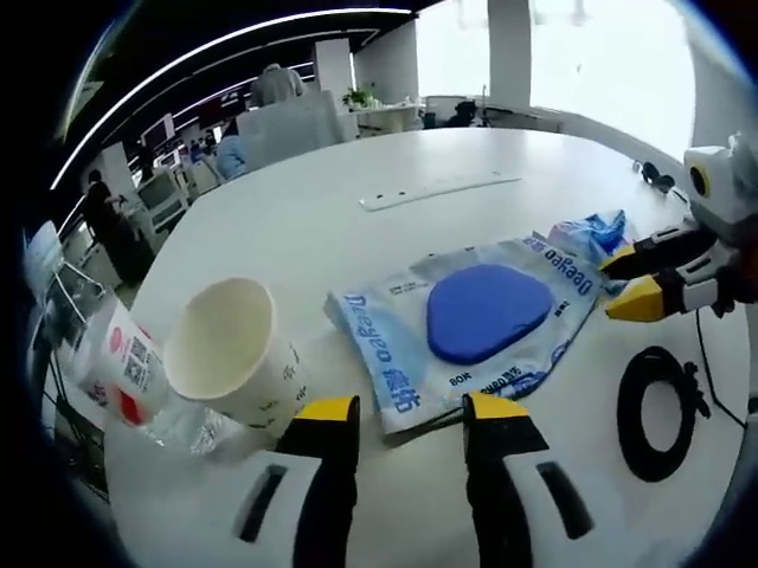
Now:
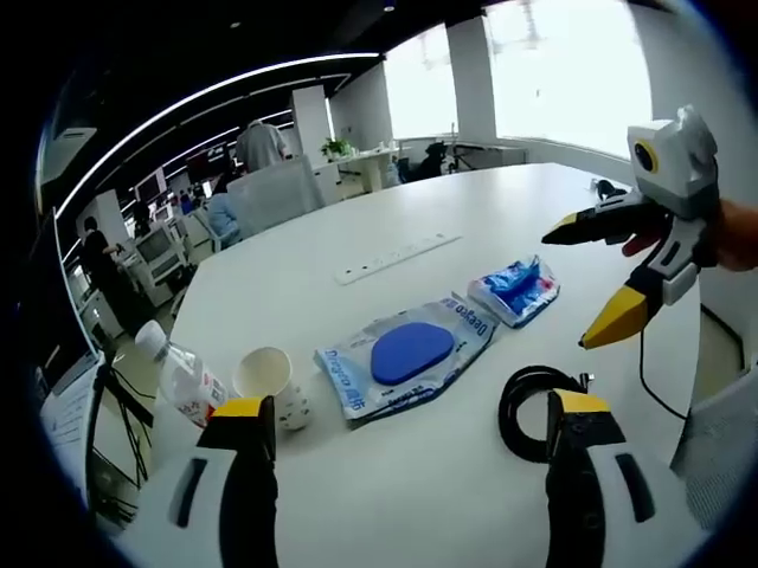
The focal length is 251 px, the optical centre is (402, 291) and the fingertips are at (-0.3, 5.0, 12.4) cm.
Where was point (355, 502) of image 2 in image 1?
out of view
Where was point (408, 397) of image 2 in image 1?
[498, 387]
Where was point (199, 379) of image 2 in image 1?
[103, 339]
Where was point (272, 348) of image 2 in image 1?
[246, 281]
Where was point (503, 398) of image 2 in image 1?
[627, 390]
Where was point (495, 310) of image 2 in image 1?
[591, 264]
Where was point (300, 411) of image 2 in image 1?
[292, 411]
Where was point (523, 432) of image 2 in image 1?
[648, 442]
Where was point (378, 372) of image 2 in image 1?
[440, 340]
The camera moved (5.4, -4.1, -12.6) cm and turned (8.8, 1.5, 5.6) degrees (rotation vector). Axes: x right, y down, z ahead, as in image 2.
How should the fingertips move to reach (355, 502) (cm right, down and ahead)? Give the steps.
In image 1: out of view, so can't triangulate
Depth by eye: about 16.8 cm
Right of the camera: about -4.3 cm
Down from the camera: about 19.5 cm
From the fingertips = (right, down, depth) - fingertips = (-4.3, 19.5, 16.8) - (-0.3, 5.0, 12.4) = (-4.0, 14.5, 4.4) cm
Is that point where the fingertips would close? no
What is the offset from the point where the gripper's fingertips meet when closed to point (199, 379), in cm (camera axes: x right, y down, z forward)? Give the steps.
In image 1: (103, 339)
Lens distortion: too large to triangulate
Depth by eye: about 16.5 cm
Right of the camera: about -18.9 cm
Down from the camera: about 8.2 cm
From the fingertips = (right, down, depth) - fingertips = (-18.9, 8.2, 16.5) - (-0.3, 5.0, 12.4) = (-18.6, 3.2, 4.1) cm
Is that point where the fingertips would close? no
